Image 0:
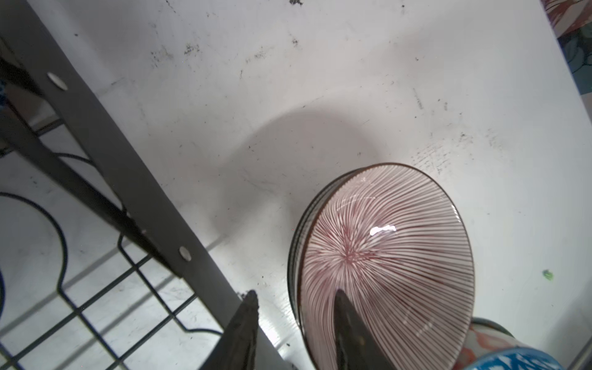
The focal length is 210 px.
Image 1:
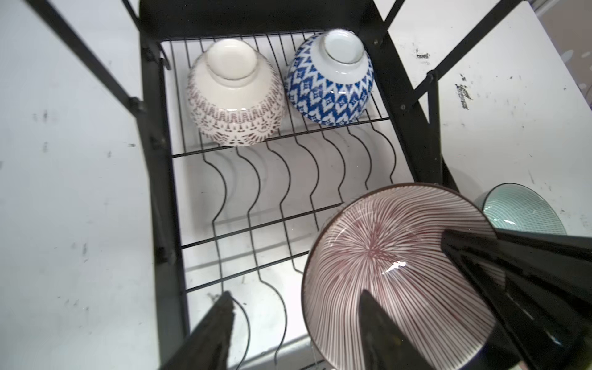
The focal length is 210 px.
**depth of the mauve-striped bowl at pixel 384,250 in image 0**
It's 15.6cm away.

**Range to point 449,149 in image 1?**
It's roughly 31.6cm from the lens.

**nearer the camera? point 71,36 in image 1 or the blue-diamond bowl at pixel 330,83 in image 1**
Point 71,36 in image 1, by the look of it.

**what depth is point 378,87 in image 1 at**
It's roughly 29.4cm from the lens.

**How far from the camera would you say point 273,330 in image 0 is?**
Somewhere near 16.5cm.

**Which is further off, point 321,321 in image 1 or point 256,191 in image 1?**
Point 256,191 in image 1, by depth.

